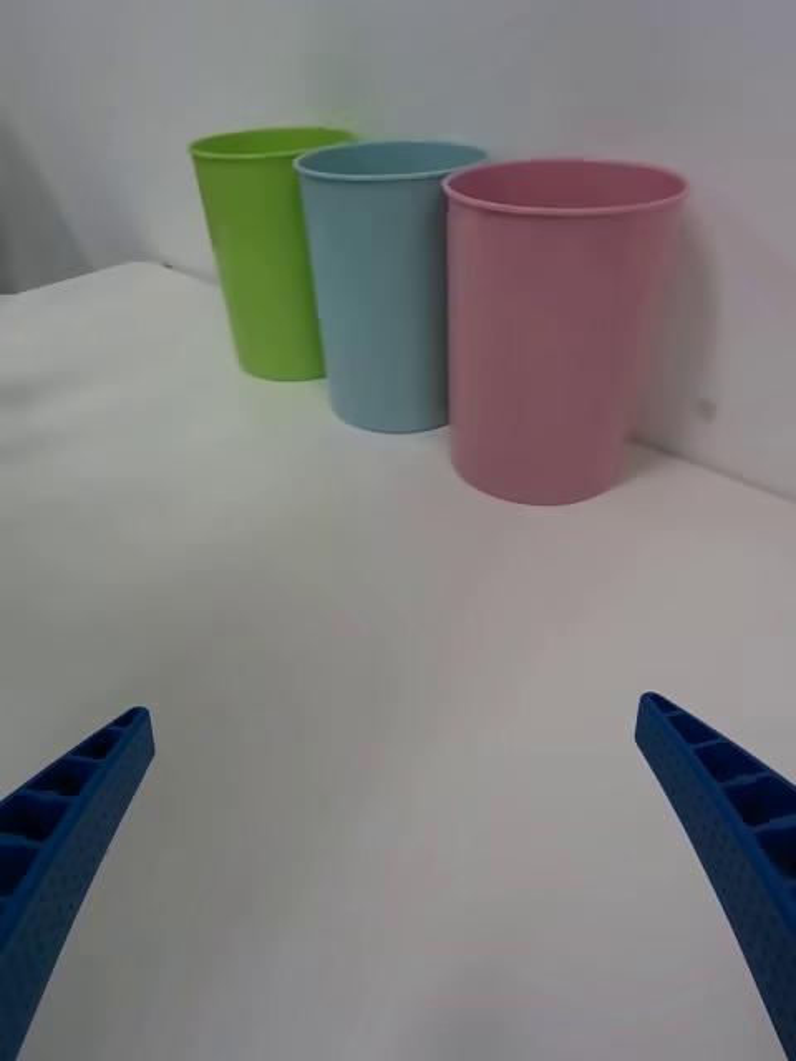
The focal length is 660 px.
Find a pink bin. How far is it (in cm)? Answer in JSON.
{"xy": [551, 300], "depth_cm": 41.7}
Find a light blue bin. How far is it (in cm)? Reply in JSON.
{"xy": [377, 234], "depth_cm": 49.9}
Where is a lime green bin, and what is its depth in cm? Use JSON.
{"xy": [249, 196], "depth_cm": 58.7}
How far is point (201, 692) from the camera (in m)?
0.39
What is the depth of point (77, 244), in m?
1.22
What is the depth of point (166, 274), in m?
1.01
